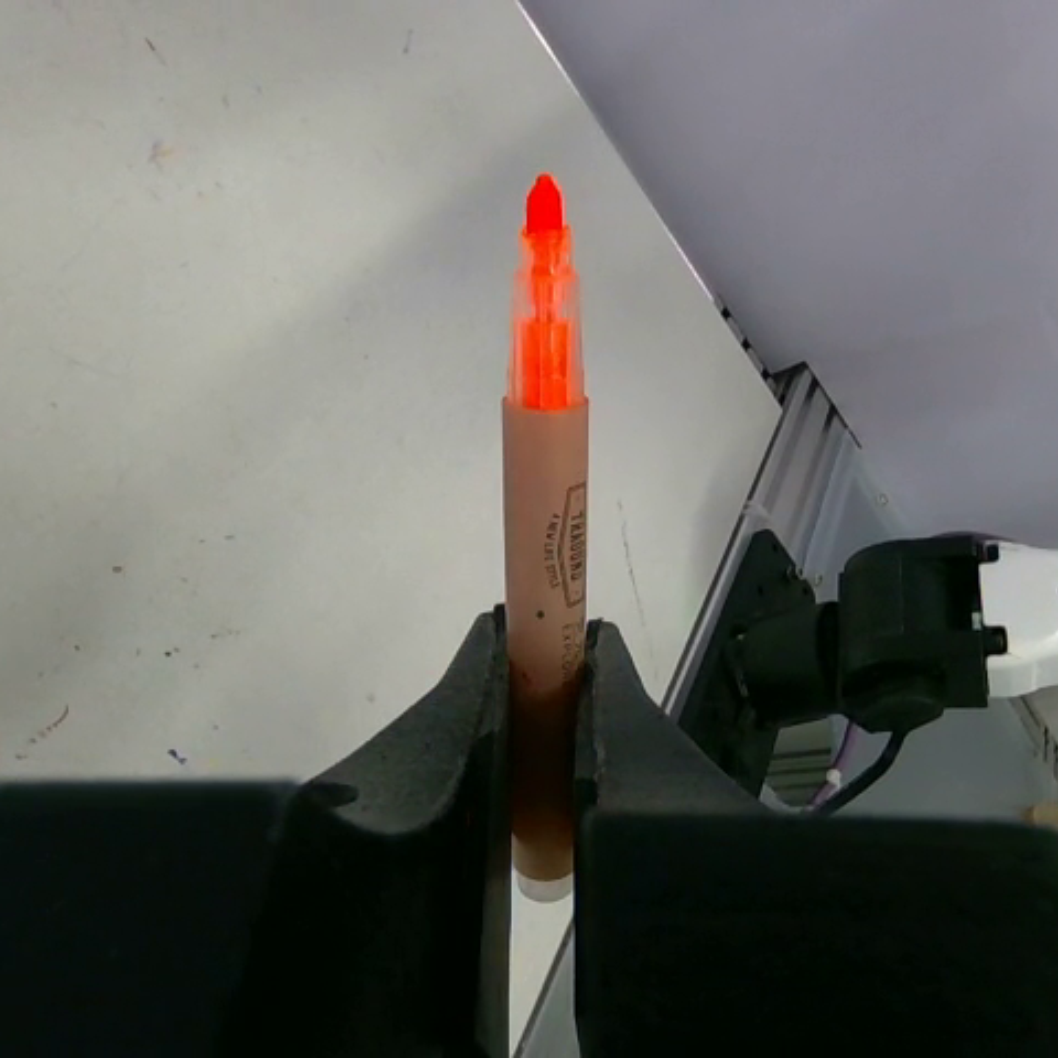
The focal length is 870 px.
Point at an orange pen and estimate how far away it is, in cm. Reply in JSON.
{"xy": [545, 402], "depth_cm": 10.4}
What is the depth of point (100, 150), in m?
0.31
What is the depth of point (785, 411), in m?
0.66
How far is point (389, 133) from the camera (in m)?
0.42
